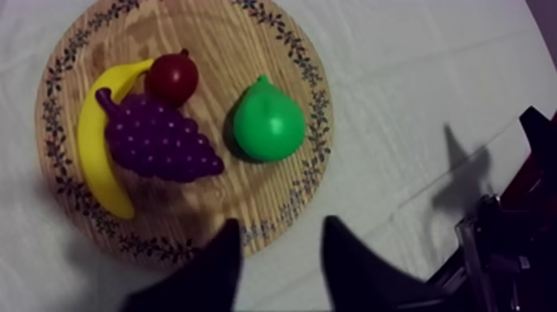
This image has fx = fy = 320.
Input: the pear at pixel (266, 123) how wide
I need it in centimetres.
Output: 7.3
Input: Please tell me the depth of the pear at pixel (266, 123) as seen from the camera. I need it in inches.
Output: 11.2
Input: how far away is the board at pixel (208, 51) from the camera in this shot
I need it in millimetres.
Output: 337
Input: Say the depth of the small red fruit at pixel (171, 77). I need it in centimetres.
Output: 27.5
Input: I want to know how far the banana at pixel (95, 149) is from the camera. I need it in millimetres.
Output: 253
